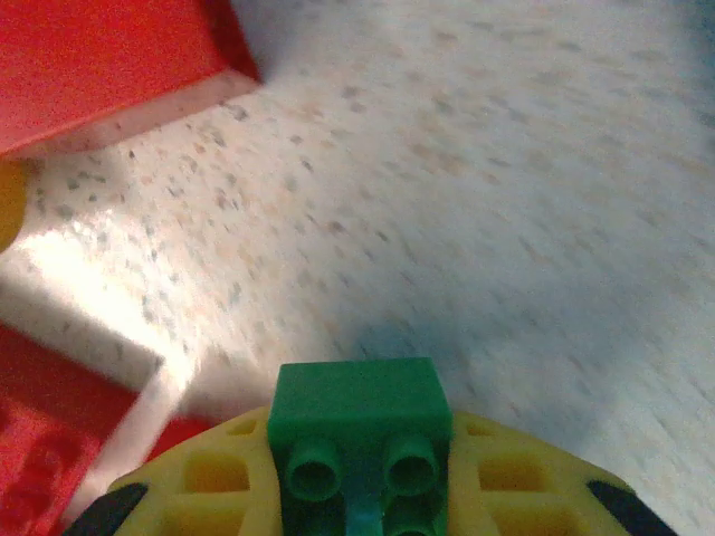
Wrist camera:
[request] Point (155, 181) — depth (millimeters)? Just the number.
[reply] 94
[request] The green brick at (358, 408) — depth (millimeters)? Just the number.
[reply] 78
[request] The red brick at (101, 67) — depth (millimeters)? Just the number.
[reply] 58
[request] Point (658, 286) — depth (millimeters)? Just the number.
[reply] 105
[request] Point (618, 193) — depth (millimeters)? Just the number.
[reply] 97
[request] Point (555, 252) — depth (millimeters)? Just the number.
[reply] 101
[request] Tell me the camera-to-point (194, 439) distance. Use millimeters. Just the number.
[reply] 77
